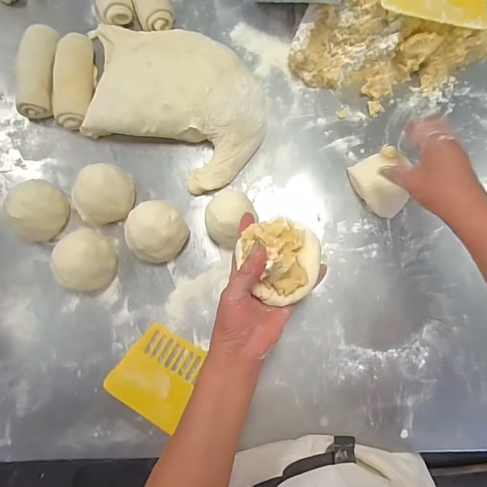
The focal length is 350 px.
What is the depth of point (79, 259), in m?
0.464
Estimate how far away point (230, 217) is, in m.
0.480
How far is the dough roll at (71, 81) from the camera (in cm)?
55.3
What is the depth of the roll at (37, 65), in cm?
55.3
